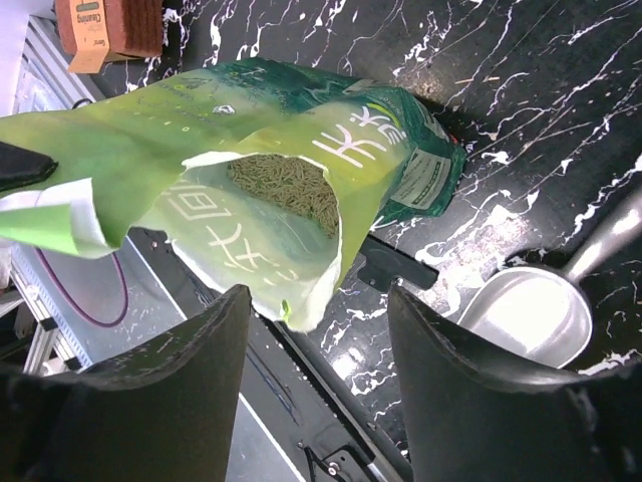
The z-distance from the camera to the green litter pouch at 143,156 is 18cm.
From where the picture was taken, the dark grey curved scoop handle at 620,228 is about 29cm away.
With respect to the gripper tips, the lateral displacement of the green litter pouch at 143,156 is 8cm to the left.
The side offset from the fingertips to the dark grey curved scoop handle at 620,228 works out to 22cm to the right.
